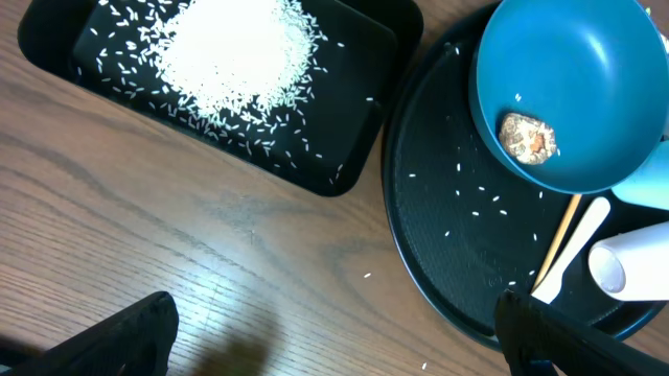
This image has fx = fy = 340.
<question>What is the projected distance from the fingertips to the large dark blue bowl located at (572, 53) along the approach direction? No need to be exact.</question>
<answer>30 cm forward.</answer>
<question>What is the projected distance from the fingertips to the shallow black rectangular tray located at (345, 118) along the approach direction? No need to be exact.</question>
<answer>24 cm forward.</answer>
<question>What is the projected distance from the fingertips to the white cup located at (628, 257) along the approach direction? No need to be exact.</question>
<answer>18 cm forward.</answer>
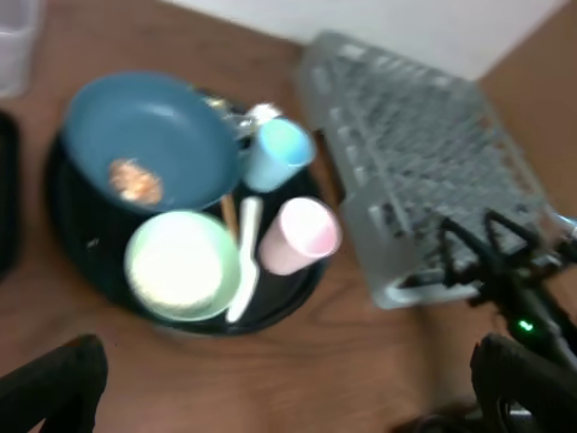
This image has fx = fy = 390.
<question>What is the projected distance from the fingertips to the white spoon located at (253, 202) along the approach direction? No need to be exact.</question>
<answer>41 cm forward.</answer>
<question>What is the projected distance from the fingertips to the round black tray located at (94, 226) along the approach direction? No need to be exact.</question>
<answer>29 cm forward.</answer>
